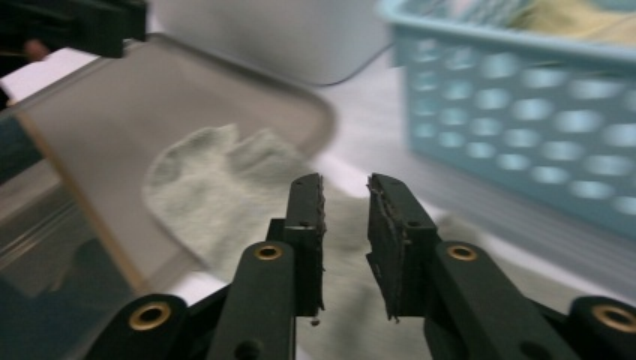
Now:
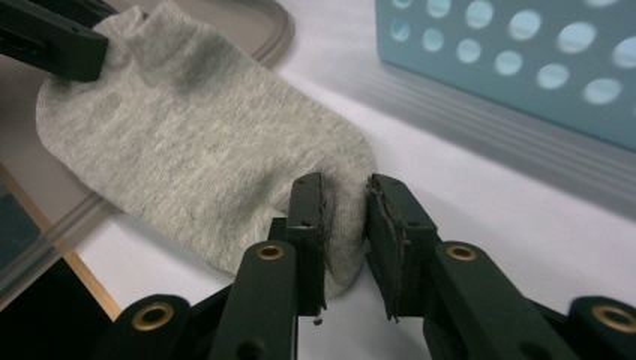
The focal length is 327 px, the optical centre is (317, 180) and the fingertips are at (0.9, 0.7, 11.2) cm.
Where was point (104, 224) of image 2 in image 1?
[186, 279]
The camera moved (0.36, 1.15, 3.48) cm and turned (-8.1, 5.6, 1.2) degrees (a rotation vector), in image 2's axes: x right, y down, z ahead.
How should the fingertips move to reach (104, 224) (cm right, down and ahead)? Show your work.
In image 1: (186, 279)
Lens distortion: small
Without the rotation = (186, 279) rotated by (8.1, -5.6, -1.2) degrees = (154, 237)
Disparity in x = 154 − 104 = 50 px
Pixels from centre = 154 − 317 = -163 px
Depth = (focal length × move right − pixels from centre × move ahead) / disparity = (327 × 0.36 − (-163) × 3.48) / 50 = (117.72 − (-567.24)) / 50 = 684.96 / 50 = 13.7 cm
Right of the camera = (x − centre x) × depth / focal length = (104 − 317) × 13.7 / 327 = -8.9 cm
Down from the camera = (y − centre y) × depth / focal length = (224 − 180) × 13.7 / 327 = 1.8 cm
From the fingertips = (right, down, depth) − fingertips = (-8.9, 1.8, 13.7) − (0.9, 0.7, 11.2) = (-9.8, 1.1, 2.5) cm
Between the fingers? no
